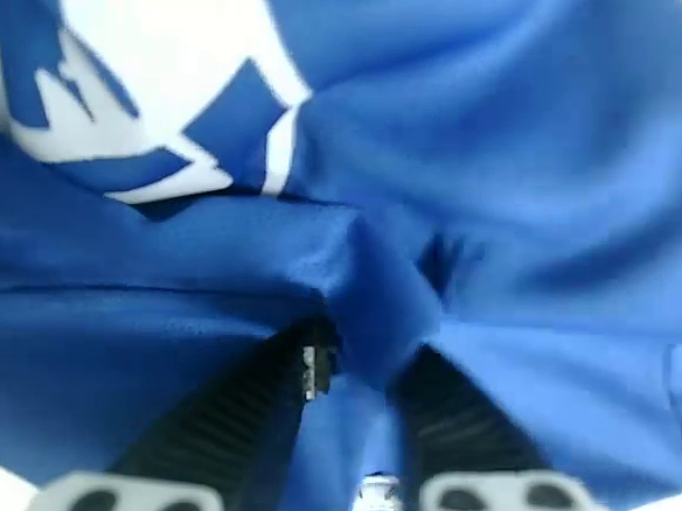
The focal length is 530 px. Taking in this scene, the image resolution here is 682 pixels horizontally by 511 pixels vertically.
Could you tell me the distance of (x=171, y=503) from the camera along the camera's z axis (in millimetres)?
73

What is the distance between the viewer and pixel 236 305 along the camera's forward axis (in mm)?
130

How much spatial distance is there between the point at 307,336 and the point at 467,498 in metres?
0.06

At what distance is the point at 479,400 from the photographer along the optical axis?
0.10 m

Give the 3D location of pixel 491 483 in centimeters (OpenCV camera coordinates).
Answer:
(2.2, 3.4, 7.7)

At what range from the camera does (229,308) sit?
0.425 ft

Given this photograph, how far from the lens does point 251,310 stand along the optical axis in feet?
0.43

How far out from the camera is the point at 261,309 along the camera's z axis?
130mm

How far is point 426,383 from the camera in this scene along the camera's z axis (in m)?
0.11

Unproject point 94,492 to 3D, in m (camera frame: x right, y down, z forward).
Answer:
(-0.034, 0.033, 0.075)

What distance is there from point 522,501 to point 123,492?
0.06 meters

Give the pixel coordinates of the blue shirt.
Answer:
(475, 156)

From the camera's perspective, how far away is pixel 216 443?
90 mm

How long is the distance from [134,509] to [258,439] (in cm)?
2.3
